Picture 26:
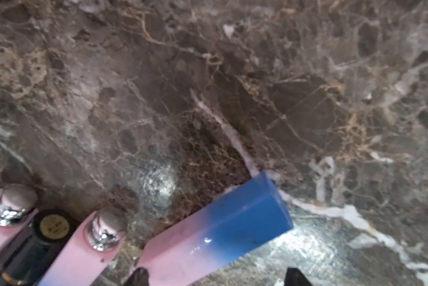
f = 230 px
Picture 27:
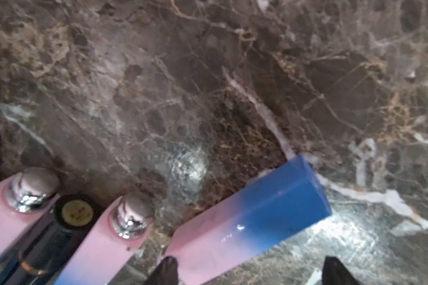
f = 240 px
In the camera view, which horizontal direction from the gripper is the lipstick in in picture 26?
Left.

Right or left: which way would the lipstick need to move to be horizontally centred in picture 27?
Right.

